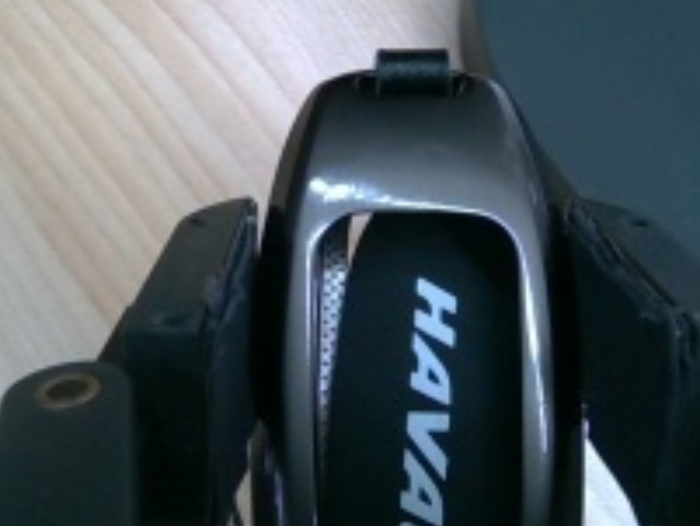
Prompt: From this vantage point, how far off is the spot at (43, 217)? Round it.
Response: 8 inches

Prompt: From this vantage point, how far off is the spot at (659, 475)? Round it.
Response: 3 inches

Prompt: From this vantage point, how far off is the spot at (402, 416)? Round it.
Response: 3 inches

Prompt: From this vantage point, how far off is the spot at (677, 294)? Round it.
Response: 3 inches

Prompt: From this vantage point, how far off is the spot at (315, 423)? Round it.
Response: 3 inches

Prompt: From this vantage point, how far off is the spot at (604, 186)? Round it.
Response: 8 inches

Prompt: depth of the spot at (343, 520)
Round it.
Response: 3 inches

